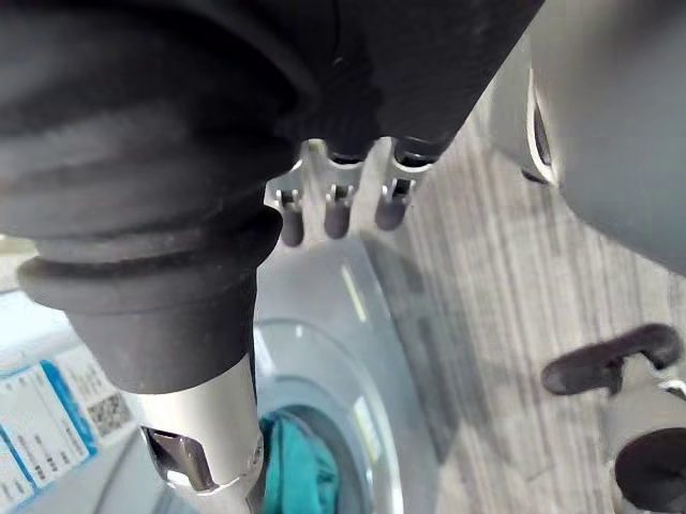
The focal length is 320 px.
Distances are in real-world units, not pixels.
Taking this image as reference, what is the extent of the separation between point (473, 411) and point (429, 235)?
386 mm

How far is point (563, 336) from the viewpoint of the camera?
1.868 ft

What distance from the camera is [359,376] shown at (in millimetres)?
459

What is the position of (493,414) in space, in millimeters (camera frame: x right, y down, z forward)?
(328, 294, 664)

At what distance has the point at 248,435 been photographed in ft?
0.238

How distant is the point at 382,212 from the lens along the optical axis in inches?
6.66

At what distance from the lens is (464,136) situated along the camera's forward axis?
55.0 centimetres

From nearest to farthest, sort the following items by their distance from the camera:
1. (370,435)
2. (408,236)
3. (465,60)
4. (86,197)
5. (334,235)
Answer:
(86,197), (465,60), (334,235), (370,435), (408,236)

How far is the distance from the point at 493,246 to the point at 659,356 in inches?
11.57

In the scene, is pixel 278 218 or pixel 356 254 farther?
pixel 356 254

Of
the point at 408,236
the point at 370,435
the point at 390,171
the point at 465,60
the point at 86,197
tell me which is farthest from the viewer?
the point at 408,236

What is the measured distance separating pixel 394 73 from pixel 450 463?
87.2 cm

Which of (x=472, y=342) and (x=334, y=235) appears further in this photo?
(x=472, y=342)

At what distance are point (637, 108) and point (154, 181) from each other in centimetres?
21.2

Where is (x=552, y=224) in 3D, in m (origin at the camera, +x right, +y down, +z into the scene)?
(0.359, -0.077, 0.531)

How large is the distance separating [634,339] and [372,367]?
1.394ft

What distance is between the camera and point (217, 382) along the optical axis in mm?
62

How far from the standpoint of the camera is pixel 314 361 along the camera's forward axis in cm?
39.3

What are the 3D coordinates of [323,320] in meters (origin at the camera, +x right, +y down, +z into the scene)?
(-0.013, 0.066, 0.428)

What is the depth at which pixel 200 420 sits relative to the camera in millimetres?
62

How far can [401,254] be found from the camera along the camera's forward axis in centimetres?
65.7

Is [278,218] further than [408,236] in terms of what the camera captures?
No

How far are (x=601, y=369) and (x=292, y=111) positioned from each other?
682mm
